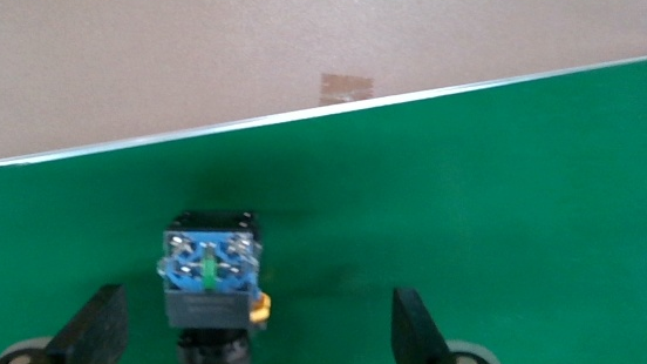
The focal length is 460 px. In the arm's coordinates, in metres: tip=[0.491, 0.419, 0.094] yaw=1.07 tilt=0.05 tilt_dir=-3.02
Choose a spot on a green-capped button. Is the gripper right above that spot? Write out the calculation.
Green-capped button: at (211, 291)
Where the gripper would land: (264, 297)
Gap right in the image ≈ -0.019 m
Gap up in the image ≈ 0.005 m
Image right, in the arm's axes = (cos(yaw), sin(yaw)) = (cos(1.07), sin(1.07)) = (0.480, 0.877)
Image up, in the arm's axes = (-sin(yaw), cos(yaw)) = (-0.877, 0.480)
Move = gap right × image right + gap up × image up = -0.019 × (0.480, 0.877) + 0.005 × (-0.877, 0.480) = (-0.014, -0.014) m
New position = tip + move = (0.491, 0.419) + (-0.014, -0.014) = (0.477, 0.405) m
Distance to move = √((-0.014)² + (-0.014)²) = 0.01980 m
Lined up (within 0.02 m)? 0.01980 < 0.02, so yes
